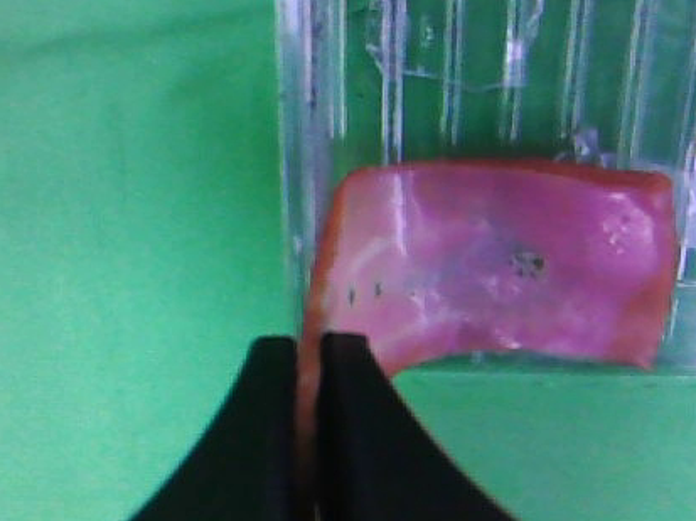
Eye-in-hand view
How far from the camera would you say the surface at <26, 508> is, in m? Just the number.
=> 0.199
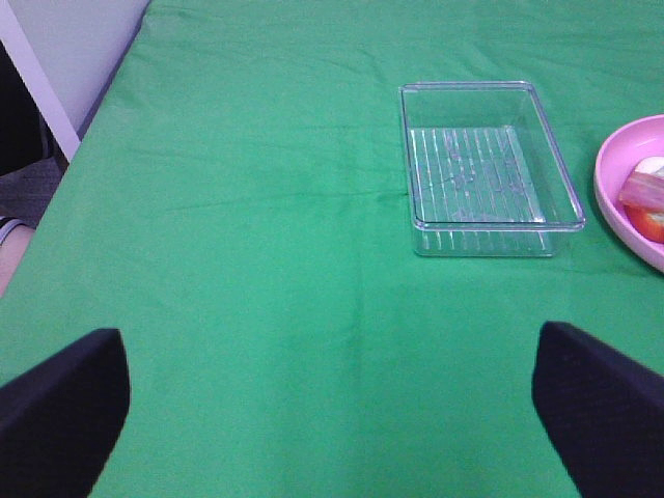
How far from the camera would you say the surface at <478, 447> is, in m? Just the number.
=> 0.341
